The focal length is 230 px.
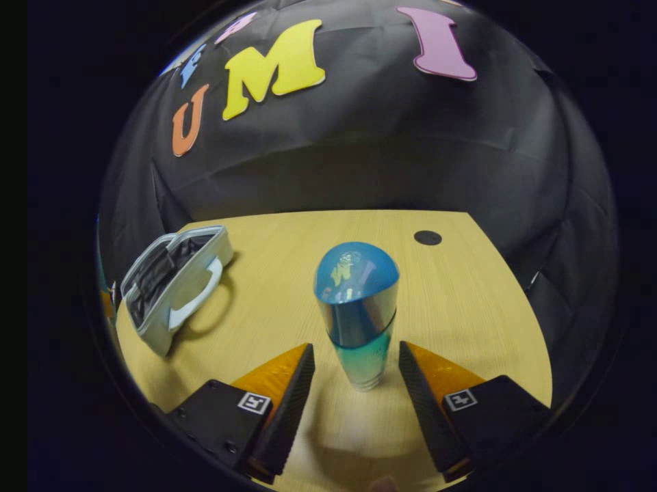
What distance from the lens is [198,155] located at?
2.069 feet

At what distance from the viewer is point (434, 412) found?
2.34 inches

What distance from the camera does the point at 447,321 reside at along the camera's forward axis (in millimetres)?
234

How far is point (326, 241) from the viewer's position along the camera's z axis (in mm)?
458

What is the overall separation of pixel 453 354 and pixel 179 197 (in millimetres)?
966

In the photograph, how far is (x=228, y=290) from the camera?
35.4cm

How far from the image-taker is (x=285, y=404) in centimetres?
7.4

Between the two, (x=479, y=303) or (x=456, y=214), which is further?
(x=456, y=214)

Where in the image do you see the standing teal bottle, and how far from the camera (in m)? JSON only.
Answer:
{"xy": [356, 307], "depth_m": 0.081}

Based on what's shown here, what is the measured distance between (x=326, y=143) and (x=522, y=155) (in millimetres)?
561

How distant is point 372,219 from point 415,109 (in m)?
0.351

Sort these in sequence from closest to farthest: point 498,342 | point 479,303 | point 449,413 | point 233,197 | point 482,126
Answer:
1. point 449,413
2. point 498,342
3. point 479,303
4. point 482,126
5. point 233,197

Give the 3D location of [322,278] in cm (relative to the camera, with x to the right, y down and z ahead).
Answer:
(-0.2, 1.5, 8.9)

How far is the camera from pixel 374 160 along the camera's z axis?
0.544 metres

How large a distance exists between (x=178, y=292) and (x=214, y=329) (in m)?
0.087

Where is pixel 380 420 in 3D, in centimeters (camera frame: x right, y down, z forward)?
(4.2, 17.8, 13.9)

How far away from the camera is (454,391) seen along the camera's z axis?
0.071 meters

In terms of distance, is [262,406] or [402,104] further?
[402,104]
